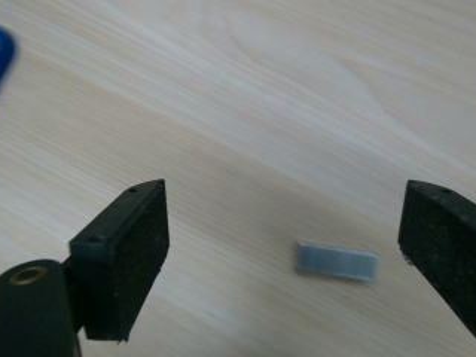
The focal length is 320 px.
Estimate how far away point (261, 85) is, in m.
0.170
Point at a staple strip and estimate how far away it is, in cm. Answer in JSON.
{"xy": [336, 262], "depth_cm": 14.7}
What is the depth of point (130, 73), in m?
0.176
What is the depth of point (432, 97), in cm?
16.3
